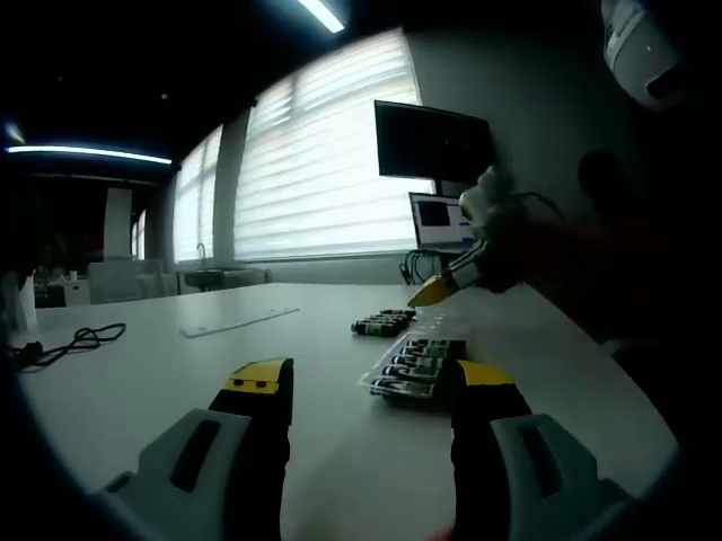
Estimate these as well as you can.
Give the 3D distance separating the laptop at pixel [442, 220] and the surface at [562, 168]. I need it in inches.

About 31.7 inches.

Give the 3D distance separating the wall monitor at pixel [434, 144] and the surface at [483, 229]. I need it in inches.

About 33.9 inches.

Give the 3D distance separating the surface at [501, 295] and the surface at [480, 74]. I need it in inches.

About 56.5 inches.

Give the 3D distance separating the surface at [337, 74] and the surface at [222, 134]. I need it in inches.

About 69.6 inches.

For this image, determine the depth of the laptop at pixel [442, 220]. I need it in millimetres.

About 1026 millimetres.

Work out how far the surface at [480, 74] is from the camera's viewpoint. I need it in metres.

About 1.048 metres.

